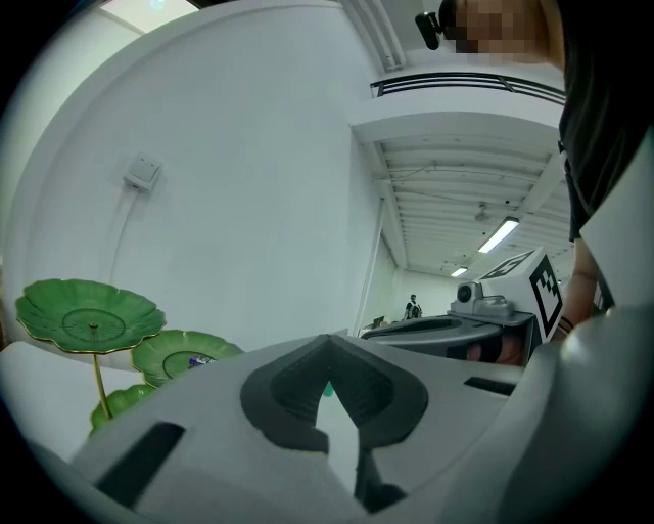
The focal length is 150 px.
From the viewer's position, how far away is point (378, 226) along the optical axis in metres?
1.925

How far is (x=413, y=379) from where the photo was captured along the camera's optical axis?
4.8 centimetres

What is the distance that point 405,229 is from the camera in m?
3.052

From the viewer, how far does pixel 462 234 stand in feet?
7.888

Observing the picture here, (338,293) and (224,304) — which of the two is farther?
(338,293)

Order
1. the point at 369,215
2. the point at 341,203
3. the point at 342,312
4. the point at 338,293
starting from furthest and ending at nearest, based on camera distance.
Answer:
the point at 369,215, the point at 342,312, the point at 338,293, the point at 341,203

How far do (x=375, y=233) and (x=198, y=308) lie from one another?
1.892 metres

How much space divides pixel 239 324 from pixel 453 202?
272.9cm

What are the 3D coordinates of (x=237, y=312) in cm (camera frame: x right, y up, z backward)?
(-35.4, -21.2, -54.9)

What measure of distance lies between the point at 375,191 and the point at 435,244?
243.1 cm

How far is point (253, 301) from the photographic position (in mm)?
611

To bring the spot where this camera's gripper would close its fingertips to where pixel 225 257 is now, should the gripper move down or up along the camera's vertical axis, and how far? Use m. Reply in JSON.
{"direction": "up", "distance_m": 0.061}

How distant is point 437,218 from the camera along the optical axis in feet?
7.520

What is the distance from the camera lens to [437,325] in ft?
0.418

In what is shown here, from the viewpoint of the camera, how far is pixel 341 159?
3.383ft

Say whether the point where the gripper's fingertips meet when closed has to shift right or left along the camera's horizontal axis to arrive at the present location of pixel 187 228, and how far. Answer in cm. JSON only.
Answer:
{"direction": "left", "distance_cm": 43.3}

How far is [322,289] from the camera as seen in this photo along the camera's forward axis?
1047mm

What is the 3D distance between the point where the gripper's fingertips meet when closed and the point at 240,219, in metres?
0.562

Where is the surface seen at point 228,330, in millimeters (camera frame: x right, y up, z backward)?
(-385, -277, -516)

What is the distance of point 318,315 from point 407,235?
3.070 m

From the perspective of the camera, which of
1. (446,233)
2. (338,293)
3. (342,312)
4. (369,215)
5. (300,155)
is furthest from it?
(446,233)

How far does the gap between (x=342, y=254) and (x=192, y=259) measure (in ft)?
3.301

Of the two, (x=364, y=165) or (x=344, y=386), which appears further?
(x=364, y=165)

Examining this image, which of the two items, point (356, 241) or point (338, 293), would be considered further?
point (356, 241)

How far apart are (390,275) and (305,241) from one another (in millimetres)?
3819

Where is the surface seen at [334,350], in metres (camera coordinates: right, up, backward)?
(0.005, -0.061, -0.094)

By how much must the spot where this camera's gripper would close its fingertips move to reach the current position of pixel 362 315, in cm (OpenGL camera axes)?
(42.2, -62.3, -165.8)
